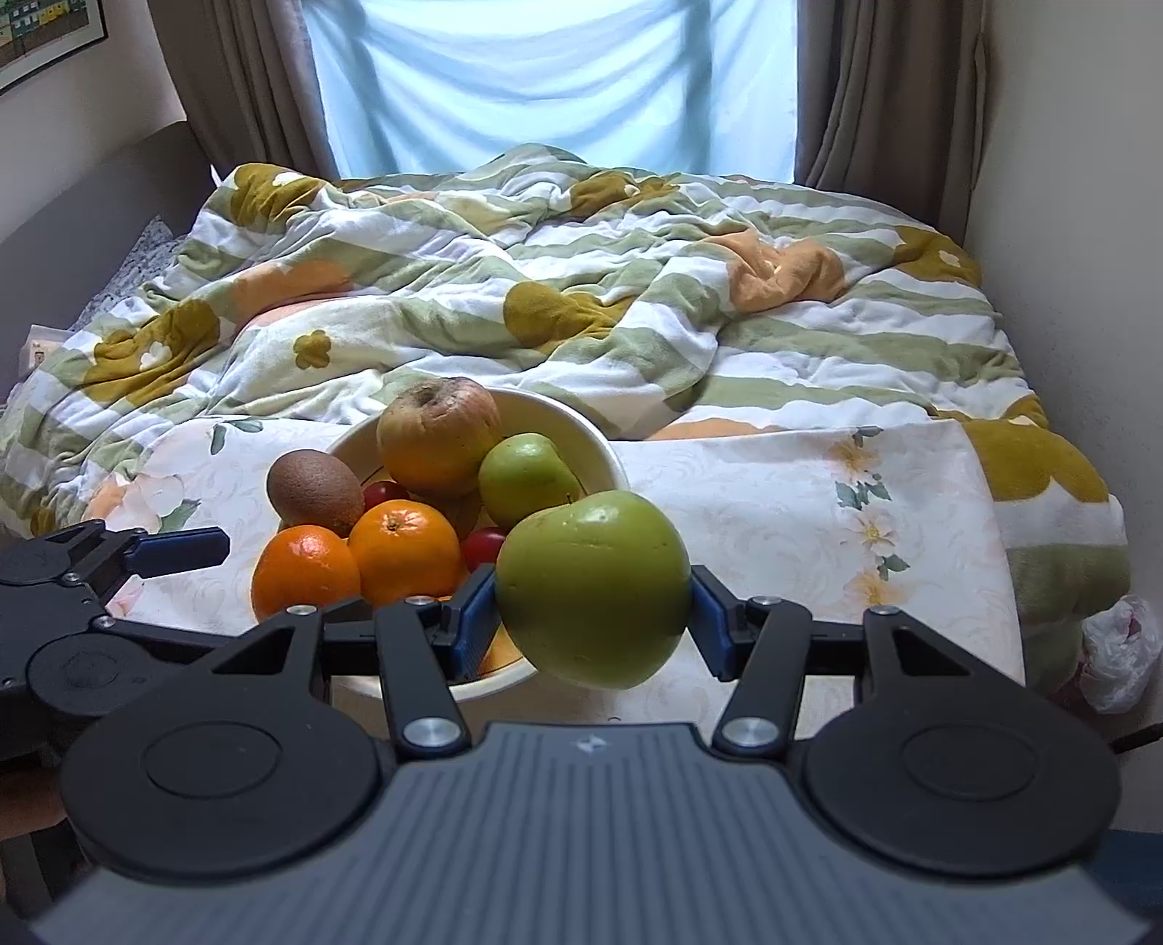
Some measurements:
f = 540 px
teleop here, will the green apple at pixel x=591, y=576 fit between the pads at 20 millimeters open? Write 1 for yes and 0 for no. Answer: 0
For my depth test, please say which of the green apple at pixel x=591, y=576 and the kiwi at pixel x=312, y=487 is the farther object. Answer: Of the green apple at pixel x=591, y=576 and the kiwi at pixel x=312, y=487, the one with the larger depth is the kiwi.
